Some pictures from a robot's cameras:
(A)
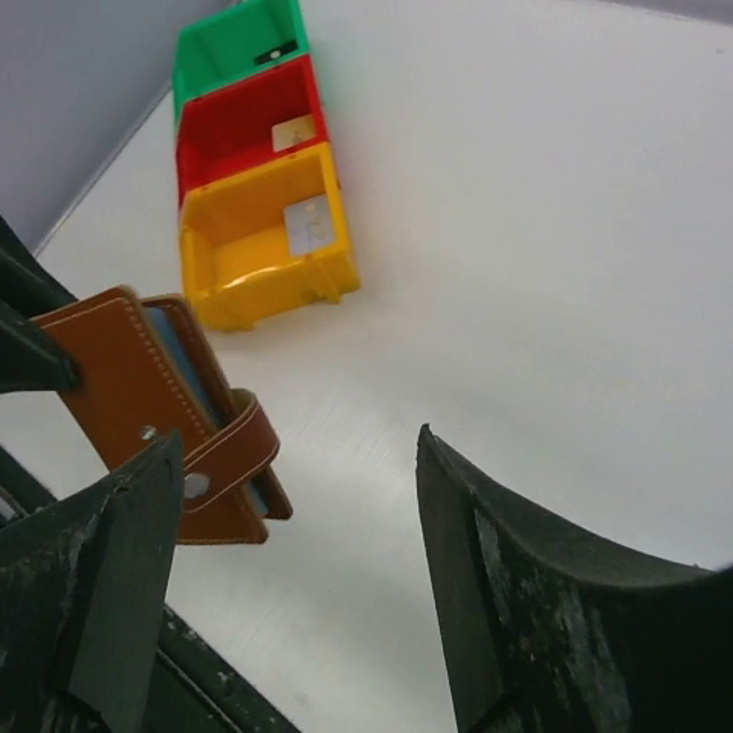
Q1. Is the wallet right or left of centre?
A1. Left.

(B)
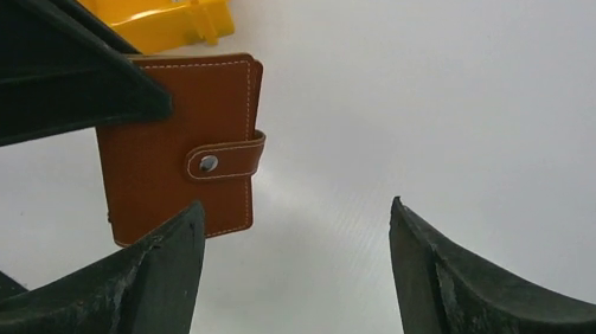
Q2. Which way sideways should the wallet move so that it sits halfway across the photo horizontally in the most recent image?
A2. Right.

